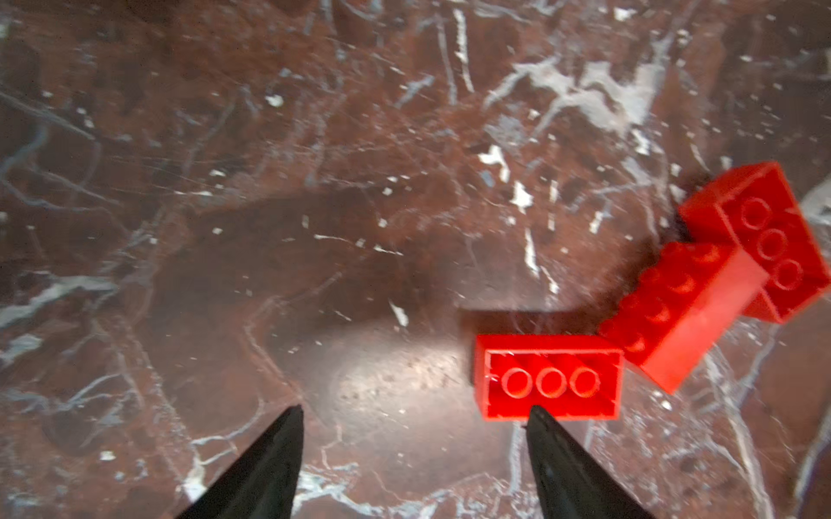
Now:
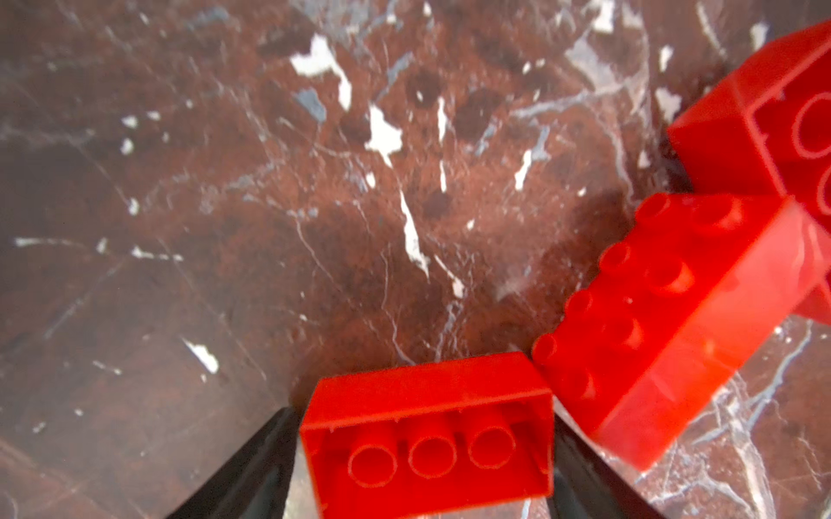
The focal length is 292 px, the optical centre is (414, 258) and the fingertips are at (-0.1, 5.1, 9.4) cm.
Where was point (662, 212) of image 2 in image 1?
[675, 251]
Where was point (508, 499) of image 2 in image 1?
[590, 417]
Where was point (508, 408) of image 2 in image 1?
[594, 358]
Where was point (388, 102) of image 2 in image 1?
[526, 180]
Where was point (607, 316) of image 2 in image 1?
[646, 306]
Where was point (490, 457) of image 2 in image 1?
[584, 388]
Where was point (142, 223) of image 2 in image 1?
[384, 232]
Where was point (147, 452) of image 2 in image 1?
[350, 374]
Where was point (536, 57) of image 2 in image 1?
[605, 164]
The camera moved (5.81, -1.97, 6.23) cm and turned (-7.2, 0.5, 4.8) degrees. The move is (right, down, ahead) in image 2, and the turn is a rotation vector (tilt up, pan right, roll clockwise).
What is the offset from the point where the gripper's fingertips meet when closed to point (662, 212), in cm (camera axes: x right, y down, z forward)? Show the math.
Match in image 1: (675, 251)
Lens distortion: small
Without the rotation = (675, 251) rotated by (7.2, -0.5, -4.8) degrees = (671, 192)
Disparity in y = 192 - 212 = -20 px
Pixels from centre = 192 - 258 = -66 px
Depth = (focal length * move down - pixels from centre * move ahead) / disparity = (292 * (-1.97) - (-66) * 6.23) / (-20) = (-575.24 - (-411.18)) / (-20) = -164.06 / (-20) = 8.2 cm
Right of the camera = (x - centre x) * depth / focal length = (662 - 414) * 8.2 / 292 = 7.0 cm
Down from the camera = (y - centre y) * depth / focal length = (212 - 258) * 8.2 / 292 = -1.3 cm
Offset = (right, down, depth) - fingertips = (7.0, -1.3, 8.2) - (-0.1, 5.1, 9.4) = (7.1, -6.4, -1.2) cm
If I closed now, would that point be between the fingertips? no
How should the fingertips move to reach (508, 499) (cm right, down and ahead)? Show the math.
Match in image 1: (590, 417)
Lens distortion: small
Without the rotation = (590, 417) rotated by (7.2, -0.5, -4.8) degrees = (588, 358)
Disparity in y = 358 - 499 = -141 px
Pixels from centre = 358 - 258 = 100 px
Depth = (focal length * move down - pixels from centre * move ahead) / disparity = (292 * (-1.97) - 100 * 6.23) / (-141) = (-575.24 - 623) / (-141) = -1198.24 / (-141) = 8.5 cm
Right of the camera ≈ 2.8 cm
Down from the camera ≈ 6.6 cm
Offset = (right, down, depth) - fingertips = (2.8, 6.6, 8.5) - (-0.1, 5.1, 9.4) = (2.9, 1.5, -0.9) cm
If I closed now, would that point be between the fingertips? maybe
